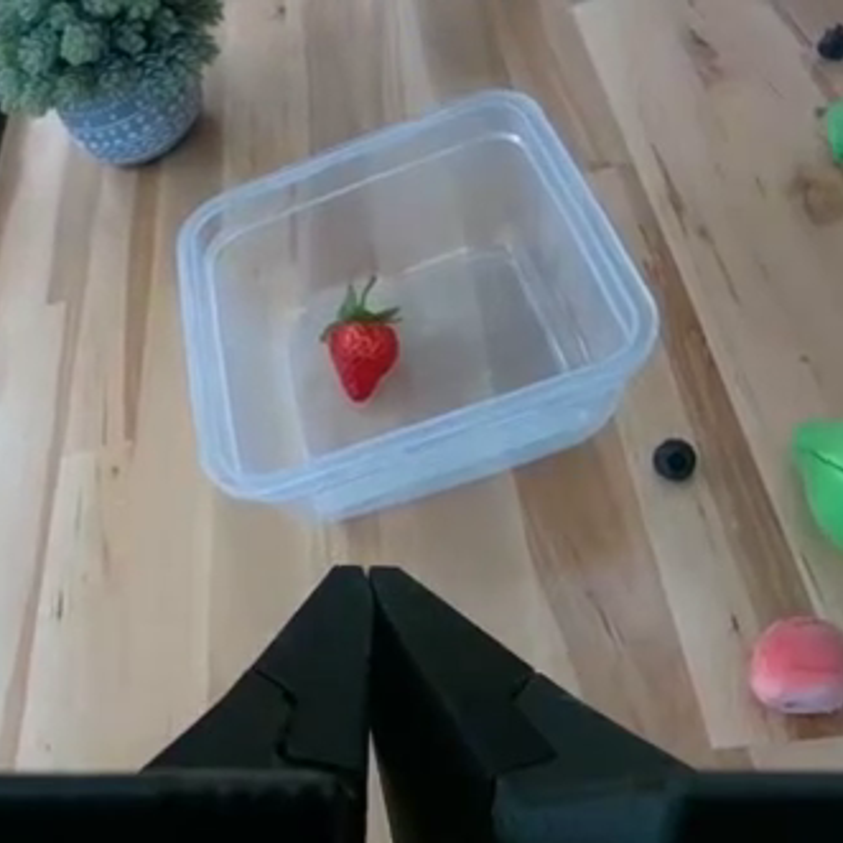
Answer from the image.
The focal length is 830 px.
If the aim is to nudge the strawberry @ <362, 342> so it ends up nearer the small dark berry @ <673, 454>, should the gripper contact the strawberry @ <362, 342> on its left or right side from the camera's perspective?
Left
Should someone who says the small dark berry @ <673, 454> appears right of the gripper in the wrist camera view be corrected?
No
